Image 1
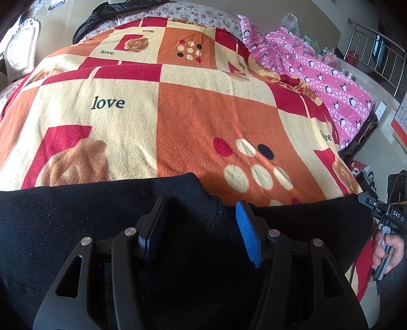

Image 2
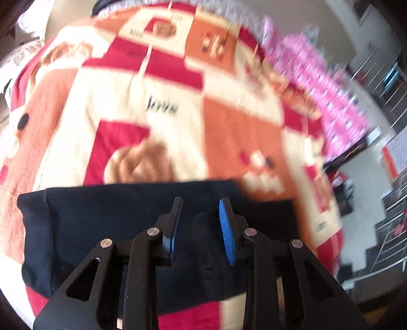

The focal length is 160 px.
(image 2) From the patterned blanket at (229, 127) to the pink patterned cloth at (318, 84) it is 40.5 inches.
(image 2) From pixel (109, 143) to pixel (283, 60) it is 46.8 inches.
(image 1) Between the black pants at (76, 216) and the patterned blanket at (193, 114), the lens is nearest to the black pants.
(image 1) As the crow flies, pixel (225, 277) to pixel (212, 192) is 3.4 inches.
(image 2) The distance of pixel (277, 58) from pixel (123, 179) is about 45.3 inches.
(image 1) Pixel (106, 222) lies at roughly 4.0 inches from the camera.
